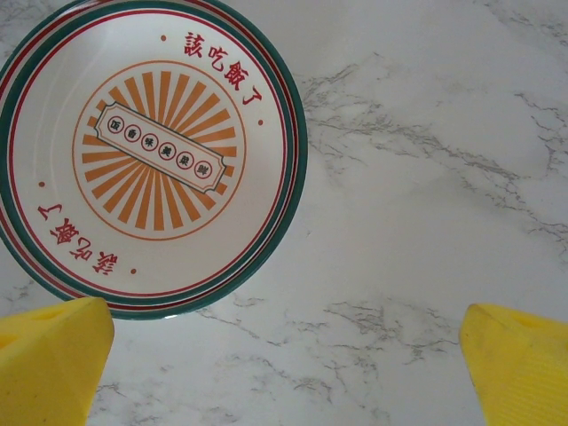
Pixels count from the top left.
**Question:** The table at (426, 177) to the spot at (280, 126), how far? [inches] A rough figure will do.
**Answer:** 4 inches.

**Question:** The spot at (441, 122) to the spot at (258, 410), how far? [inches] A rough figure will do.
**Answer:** 9 inches.

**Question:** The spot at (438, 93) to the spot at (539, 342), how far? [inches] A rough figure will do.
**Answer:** 8 inches.

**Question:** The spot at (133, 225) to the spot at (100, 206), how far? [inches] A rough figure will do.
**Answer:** 1 inch.

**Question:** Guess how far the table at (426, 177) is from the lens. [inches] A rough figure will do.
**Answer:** 9 inches.

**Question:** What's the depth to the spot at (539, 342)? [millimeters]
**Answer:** 70 millimeters.

